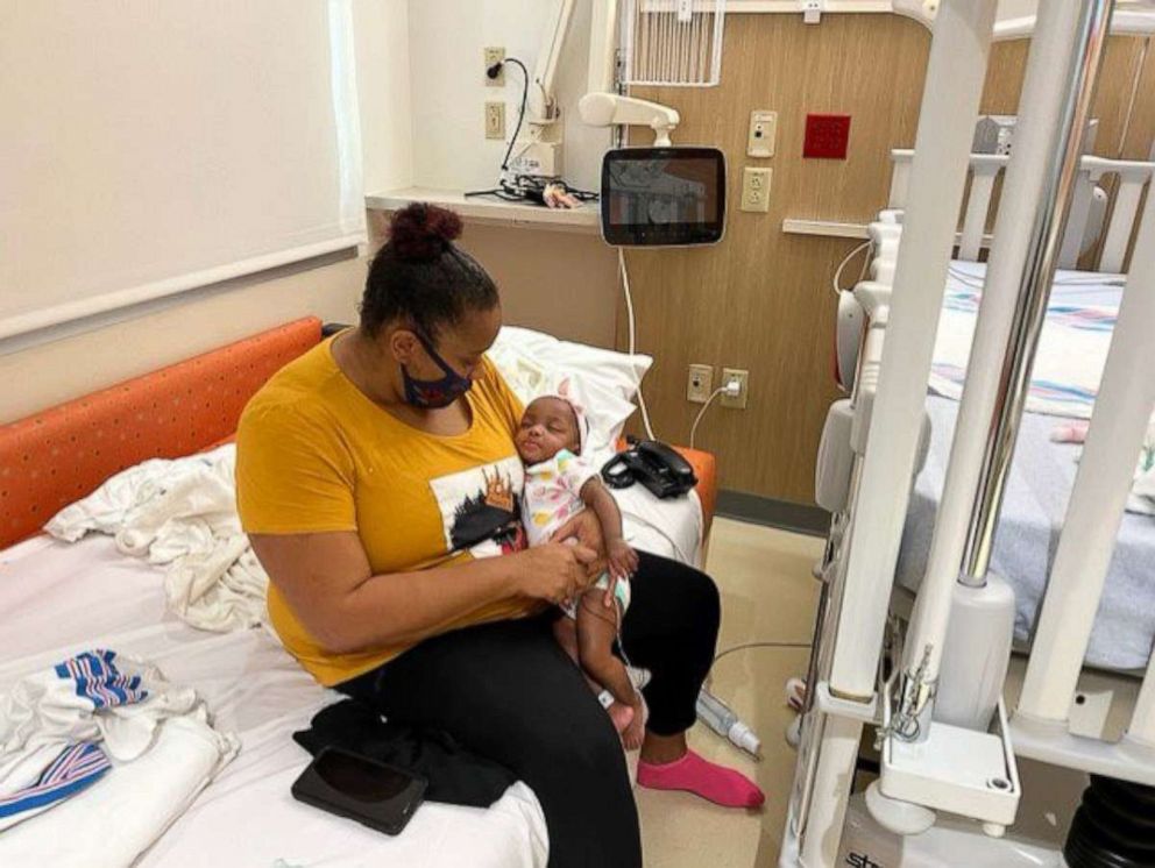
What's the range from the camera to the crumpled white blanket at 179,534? The crumpled white blanket at 179,534 lies at roughly 7.8 feet from the camera.
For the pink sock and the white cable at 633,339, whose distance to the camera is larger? Of the two, the pink sock and the white cable at 633,339, the farther is the white cable.
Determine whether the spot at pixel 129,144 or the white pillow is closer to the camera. Between the spot at pixel 129,144 and the white pillow, the one closer to the camera is the spot at pixel 129,144.
